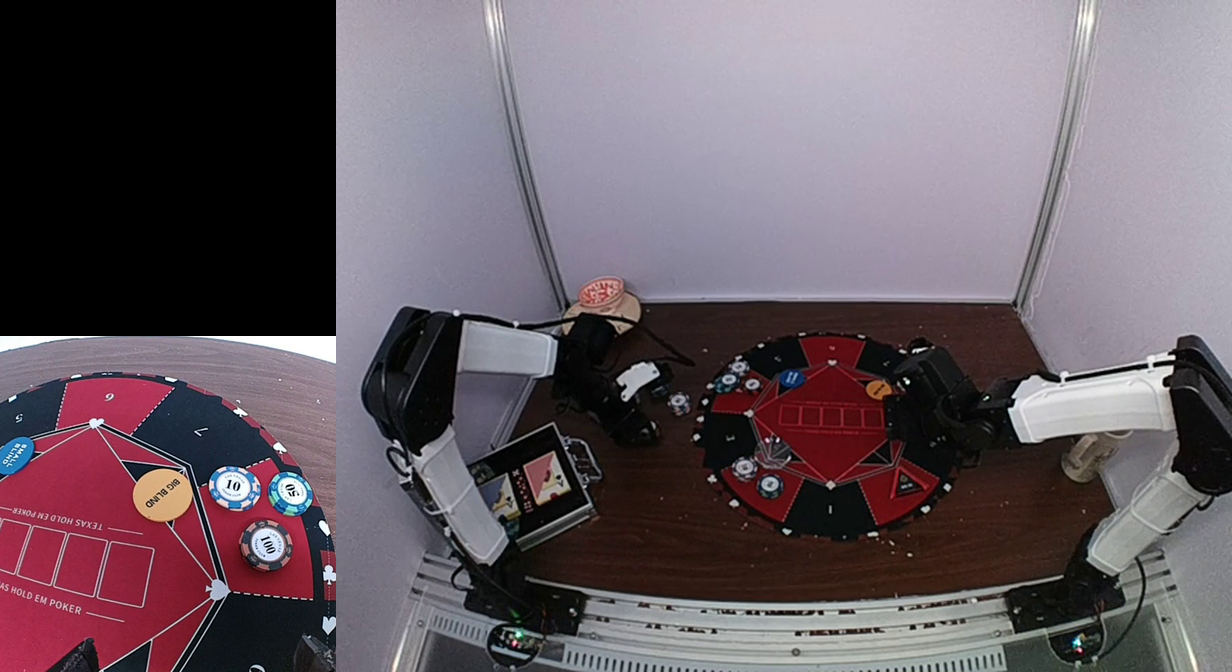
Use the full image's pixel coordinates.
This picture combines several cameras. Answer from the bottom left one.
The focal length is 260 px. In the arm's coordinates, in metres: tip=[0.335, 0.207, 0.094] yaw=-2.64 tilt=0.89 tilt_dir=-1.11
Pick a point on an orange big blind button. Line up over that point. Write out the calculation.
Orange big blind button: pixel (164, 495)
Where the gripper would land: (194, 651)
Gap right in the image ≈ -0.022 m
Gap up in the image ≈ 0.119 m
Image right, in the arm's axes = (cos(yaw), sin(yaw)) = (cos(-2.64), sin(-2.64)) = (-0.877, -0.481)
Image up, in the arm's axes = (-sin(yaw), cos(yaw)) = (0.481, -0.877)
Move = gap right · image right + gap up · image up = -0.022 · (-0.877, -0.481) + 0.119 · (0.481, -0.877) = (0.077, -0.094) m
Goal = tip + move = (0.335, 0.207) + (0.077, -0.094) = (0.412, 0.113) m
Length of the move = √(0.077² + (-0.094)²) = 0.122 m
Already lined up (within 0.02 m)? 0.122 ≥ 0.02, so no
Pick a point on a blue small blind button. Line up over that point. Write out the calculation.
Blue small blind button: pixel (15, 455)
Where the gripper would land: (194, 651)
Gap right in the image ≈ -0.183 m
Gap up in the image ≈ 0.168 m
Image right, in the arm's axes = (cos(yaw), sin(yaw)) = (cos(-2.64), sin(-2.64)) = (-0.877, -0.481)
Image up, in the arm's axes = (-sin(yaw), cos(yaw)) = (0.481, -0.877)
Move = gap right · image right + gap up · image up = -0.183 · (-0.877, -0.481) + 0.168 · (0.481, -0.877) = (0.241, -0.059) m
Goal = tip + move = (0.335, 0.207) + (0.241, -0.059) = (0.576, 0.148) m
Length of the move = √(0.241² + (-0.059)²) = 0.248 m
Already lined up (within 0.02 m)? 0.248 ≥ 0.02, so no
